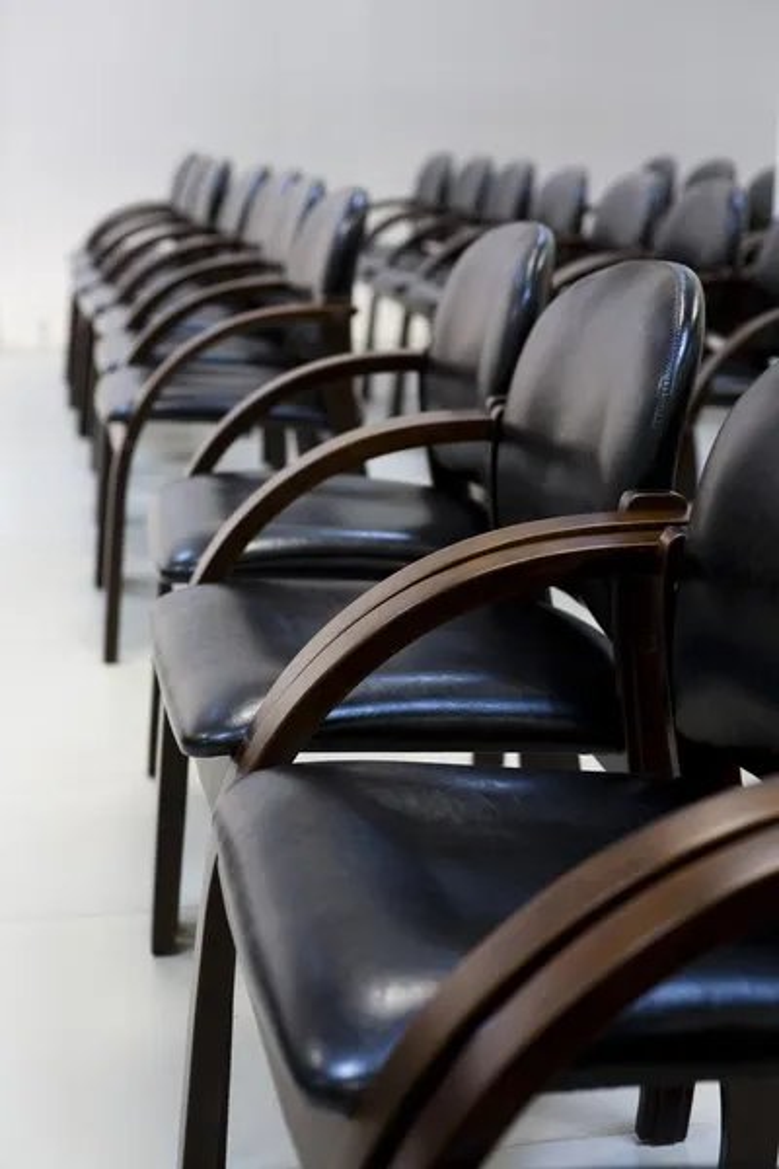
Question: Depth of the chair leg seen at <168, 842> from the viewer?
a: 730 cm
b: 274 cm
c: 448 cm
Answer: b

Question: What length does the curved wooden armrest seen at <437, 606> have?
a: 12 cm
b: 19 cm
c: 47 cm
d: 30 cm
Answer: c

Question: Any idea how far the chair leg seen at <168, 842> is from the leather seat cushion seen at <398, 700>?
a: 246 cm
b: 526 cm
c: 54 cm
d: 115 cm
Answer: c

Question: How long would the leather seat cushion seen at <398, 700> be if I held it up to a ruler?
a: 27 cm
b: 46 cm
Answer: b

